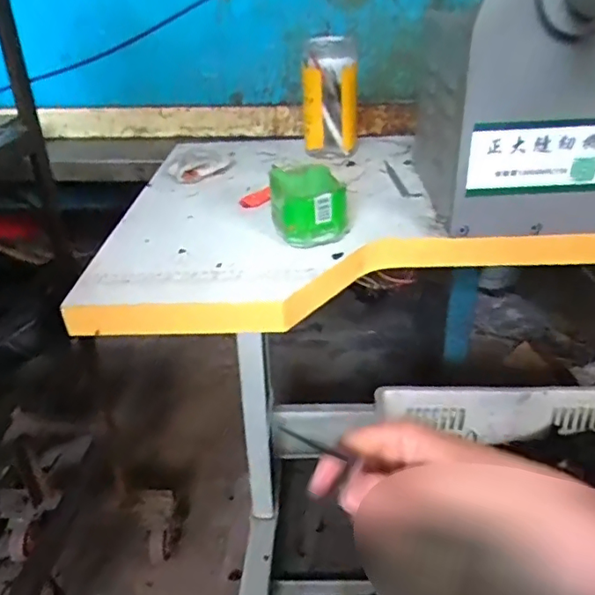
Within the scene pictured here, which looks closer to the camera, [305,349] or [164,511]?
[164,511]

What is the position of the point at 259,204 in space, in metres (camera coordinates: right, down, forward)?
(-0.050, -0.122, 0.728)

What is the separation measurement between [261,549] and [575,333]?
130.4cm

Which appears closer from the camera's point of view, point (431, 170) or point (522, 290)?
point (431, 170)

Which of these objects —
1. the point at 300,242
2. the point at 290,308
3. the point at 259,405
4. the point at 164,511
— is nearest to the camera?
the point at 290,308

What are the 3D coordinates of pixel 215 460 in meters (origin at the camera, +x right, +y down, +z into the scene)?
(-0.205, 0.406, 1.376)

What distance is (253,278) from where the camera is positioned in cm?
58.7

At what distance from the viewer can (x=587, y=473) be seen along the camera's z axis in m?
1.04

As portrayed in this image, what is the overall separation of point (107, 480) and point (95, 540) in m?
0.11

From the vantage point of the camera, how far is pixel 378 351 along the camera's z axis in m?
1.74

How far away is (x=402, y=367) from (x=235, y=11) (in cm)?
111.5

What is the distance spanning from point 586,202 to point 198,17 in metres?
0.84

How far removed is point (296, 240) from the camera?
0.62 meters

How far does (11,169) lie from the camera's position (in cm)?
79.8

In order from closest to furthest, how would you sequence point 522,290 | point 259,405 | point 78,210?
point 259,405, point 78,210, point 522,290

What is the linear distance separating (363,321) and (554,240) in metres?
1.34

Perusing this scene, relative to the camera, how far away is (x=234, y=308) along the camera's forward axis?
0.55 m

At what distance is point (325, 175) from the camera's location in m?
0.65

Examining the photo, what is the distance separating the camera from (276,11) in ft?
3.36

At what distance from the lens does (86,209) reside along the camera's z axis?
1230 millimetres

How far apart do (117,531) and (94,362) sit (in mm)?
352

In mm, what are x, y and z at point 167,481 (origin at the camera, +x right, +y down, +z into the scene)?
(-316, 449, 1347)
